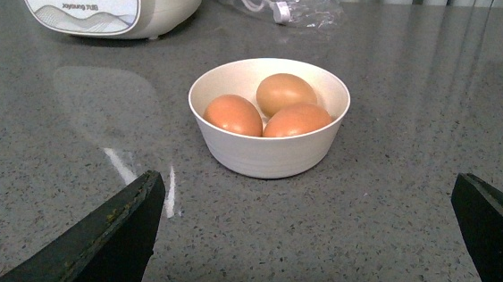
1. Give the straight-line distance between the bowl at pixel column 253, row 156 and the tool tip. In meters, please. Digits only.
0.135
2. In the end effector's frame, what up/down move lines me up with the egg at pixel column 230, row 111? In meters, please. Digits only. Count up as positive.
-0.063
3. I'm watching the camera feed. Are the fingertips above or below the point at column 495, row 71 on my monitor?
below
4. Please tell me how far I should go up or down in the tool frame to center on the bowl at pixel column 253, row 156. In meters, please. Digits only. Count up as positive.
-0.078
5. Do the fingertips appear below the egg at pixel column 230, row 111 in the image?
yes
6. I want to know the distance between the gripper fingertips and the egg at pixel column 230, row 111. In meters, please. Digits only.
0.158
